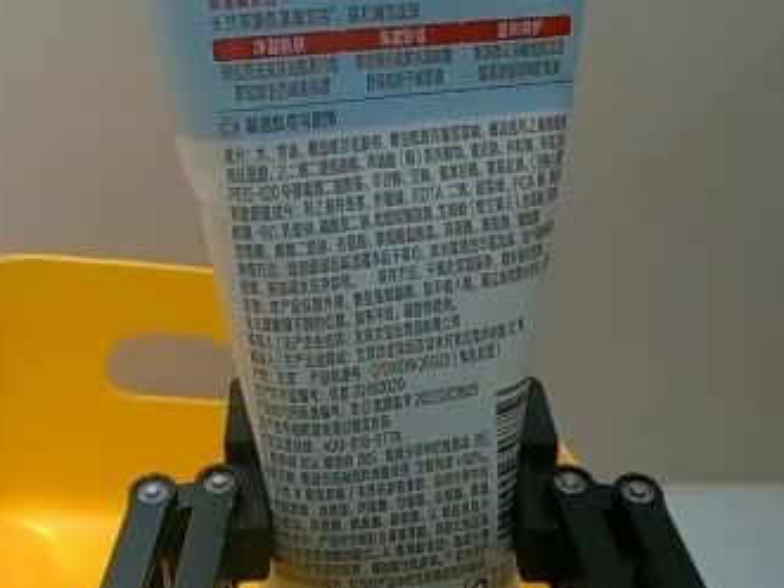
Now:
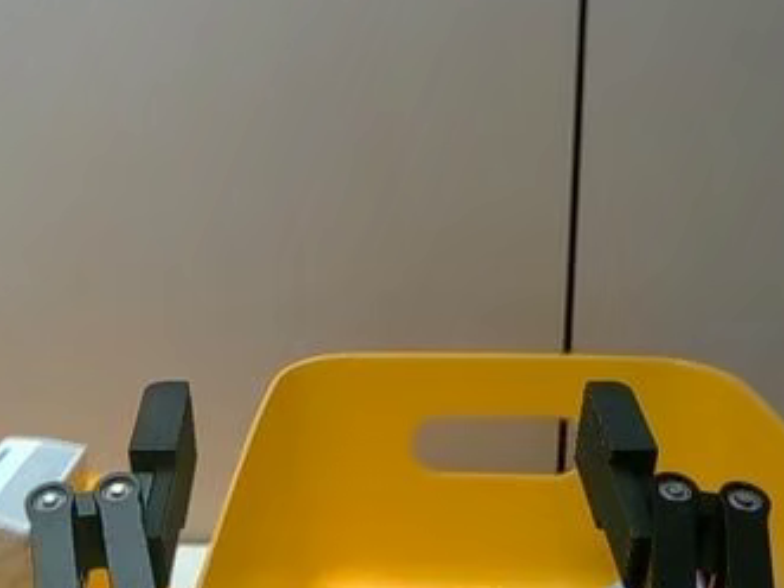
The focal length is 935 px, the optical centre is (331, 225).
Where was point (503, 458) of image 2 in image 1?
[205, 381]
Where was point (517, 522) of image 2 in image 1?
[215, 451]
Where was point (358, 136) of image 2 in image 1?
[84, 3]
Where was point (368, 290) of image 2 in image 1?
[75, 185]
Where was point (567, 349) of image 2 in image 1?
hidden
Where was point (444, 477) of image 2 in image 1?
[141, 400]
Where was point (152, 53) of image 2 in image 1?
out of view
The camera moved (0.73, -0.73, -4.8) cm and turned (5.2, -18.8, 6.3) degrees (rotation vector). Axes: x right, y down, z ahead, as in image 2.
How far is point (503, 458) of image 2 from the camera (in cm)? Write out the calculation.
Same point in image 1: (205, 381)
Lens distortion: small
Without the rotation = (205, 381) rotated by (-5.2, 18.8, -6.3) degrees = (539, 469)
Parallax in x = 539 - 503 = 36 px
Pixels from centre = 539 - 331 = 208 px
Depth = (focal length × move right - pixels from centre × move ahead) / parallax = (935 × 0.73 - 208 × (-4.8)) / 36 = (682.55 - (-998.4)) / 36 = 1680.95 / 36 = 46.7 cm
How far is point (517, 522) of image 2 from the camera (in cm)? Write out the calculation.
Same point in image 1: (215, 451)
Lens distortion: small
Without the rotation = (215, 451) rotated by (-5.2, 18.8, -6.3) degrees = (558, 543)
Parallax in x = 558 - 517 = 41 px
Pixels from centre = 558 - 331 = 227 px
Depth = (focal length × move right - pixels from centre × move ahead) / parallax = (935 × 0.73 - 227 × (-4.8)) / 41 = (682.55 - (-1089.6)) / 41 = 1772.15 / 41 = 43.2 cm
